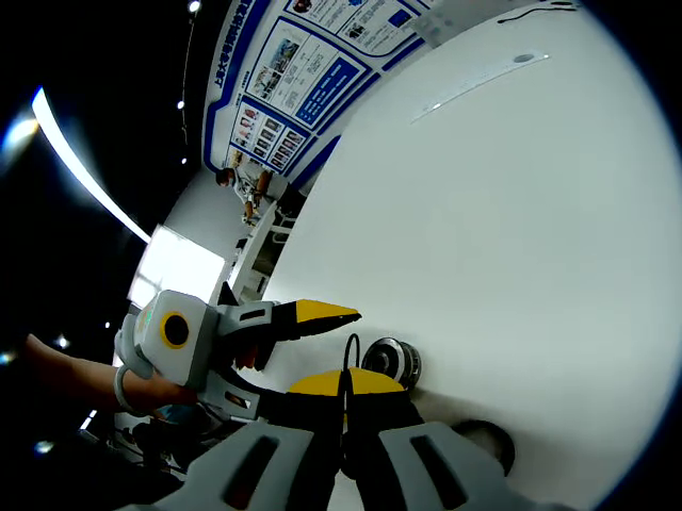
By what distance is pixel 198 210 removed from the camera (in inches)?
133.80

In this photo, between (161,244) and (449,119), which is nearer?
(449,119)

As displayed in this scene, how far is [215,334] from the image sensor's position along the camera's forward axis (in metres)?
0.165

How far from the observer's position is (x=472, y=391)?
3.91 inches

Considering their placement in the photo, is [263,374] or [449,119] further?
[263,374]

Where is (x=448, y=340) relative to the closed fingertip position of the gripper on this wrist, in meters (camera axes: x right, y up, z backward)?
(0.063, 0.011, -0.006)

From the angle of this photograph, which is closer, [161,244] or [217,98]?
[217,98]

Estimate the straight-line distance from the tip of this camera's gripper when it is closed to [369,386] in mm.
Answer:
46

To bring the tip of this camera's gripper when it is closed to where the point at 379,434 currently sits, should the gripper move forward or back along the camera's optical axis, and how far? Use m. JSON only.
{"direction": "back", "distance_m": 0.076}

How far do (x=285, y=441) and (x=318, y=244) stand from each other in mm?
381

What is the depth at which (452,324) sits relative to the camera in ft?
0.441

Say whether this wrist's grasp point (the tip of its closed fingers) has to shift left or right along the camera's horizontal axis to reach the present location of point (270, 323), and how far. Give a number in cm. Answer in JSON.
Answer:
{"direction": "left", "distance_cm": 6.3}

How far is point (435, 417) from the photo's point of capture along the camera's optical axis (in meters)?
0.108

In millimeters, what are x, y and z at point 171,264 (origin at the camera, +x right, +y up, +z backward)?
(-3009, -15, -3053)

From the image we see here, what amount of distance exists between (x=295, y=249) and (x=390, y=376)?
0.436m

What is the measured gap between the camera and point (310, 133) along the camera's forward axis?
7.833 feet

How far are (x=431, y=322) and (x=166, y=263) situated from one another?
4252 millimetres

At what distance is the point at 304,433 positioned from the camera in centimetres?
5.0

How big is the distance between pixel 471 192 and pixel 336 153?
25.31 inches

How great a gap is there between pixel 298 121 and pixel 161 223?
117.98 inches

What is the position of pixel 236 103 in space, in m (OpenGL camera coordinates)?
(-1.381, 2.025, -2.072)

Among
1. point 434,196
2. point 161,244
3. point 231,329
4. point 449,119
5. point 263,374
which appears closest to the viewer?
point 231,329

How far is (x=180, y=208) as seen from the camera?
321.3cm

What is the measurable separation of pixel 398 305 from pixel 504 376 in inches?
4.27

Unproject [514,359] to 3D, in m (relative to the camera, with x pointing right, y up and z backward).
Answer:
(0.091, -0.052, -0.089)

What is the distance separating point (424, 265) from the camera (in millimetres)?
180

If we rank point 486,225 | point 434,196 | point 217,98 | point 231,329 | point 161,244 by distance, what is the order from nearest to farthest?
point 486,225
point 231,329
point 434,196
point 217,98
point 161,244
